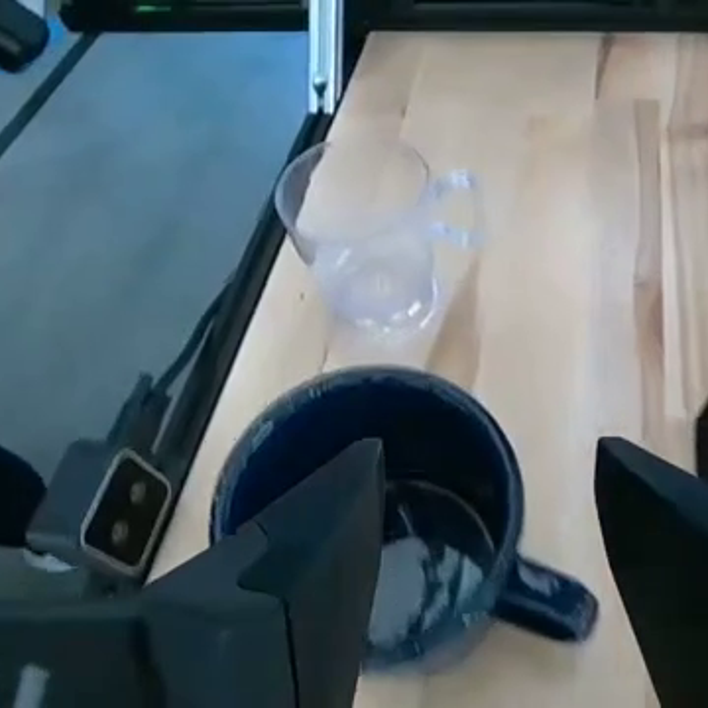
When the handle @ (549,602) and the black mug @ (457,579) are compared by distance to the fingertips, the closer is the handle.
